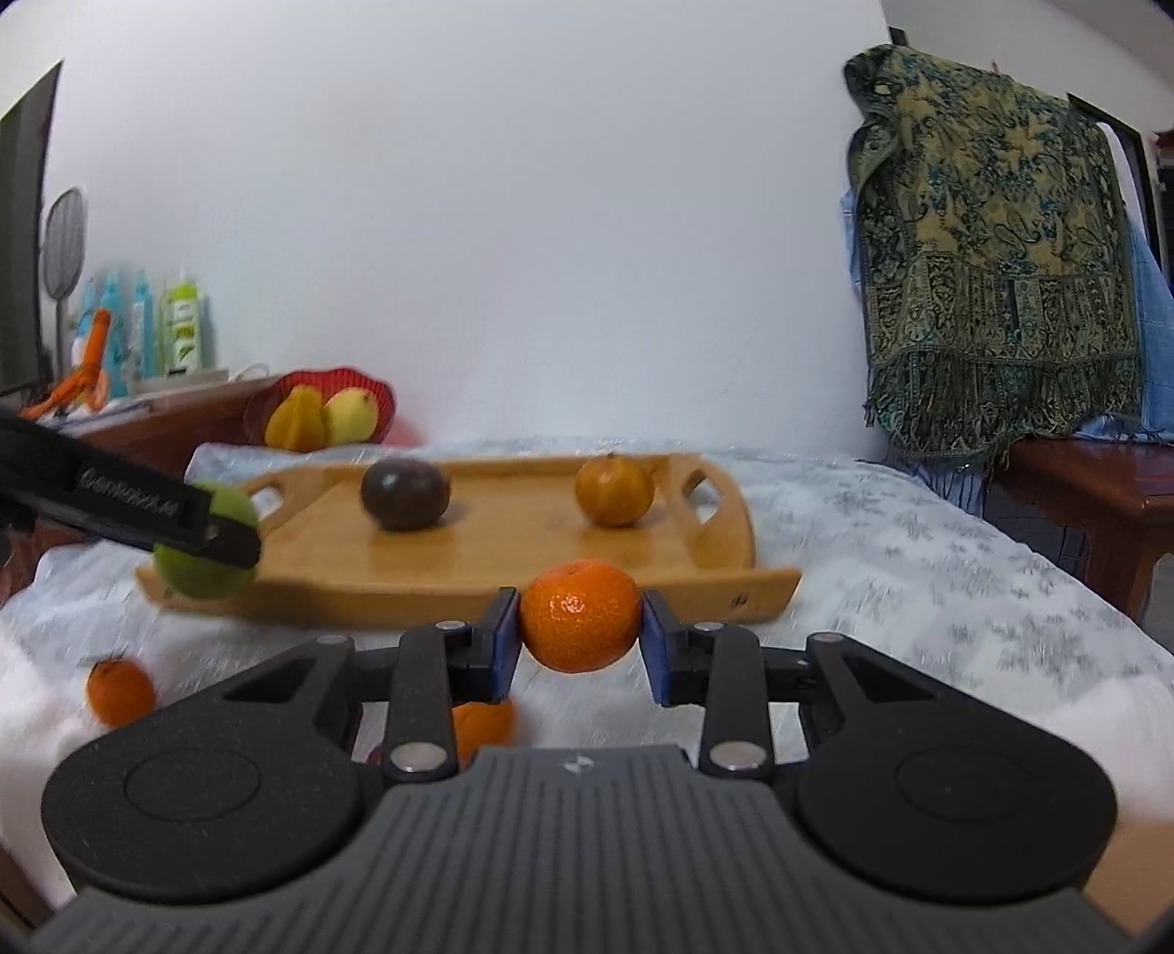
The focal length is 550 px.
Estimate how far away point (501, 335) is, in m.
0.787
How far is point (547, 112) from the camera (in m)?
0.698
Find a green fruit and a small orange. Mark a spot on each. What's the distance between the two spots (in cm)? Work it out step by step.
Green fruit: pixel (197, 577), depth ≈ 18.9 cm
Small orange: pixel (580, 610), depth ≈ 12.4 cm
Offset across the image ≈ 16.5 cm
Depth offset = 18.9 - 12.4 = 6.5 cm
Straight-line distance = √(offset across the image² + depth offset²) = √(16.5² + 6.5²) = 17.7 cm
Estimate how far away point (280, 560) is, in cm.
31.7
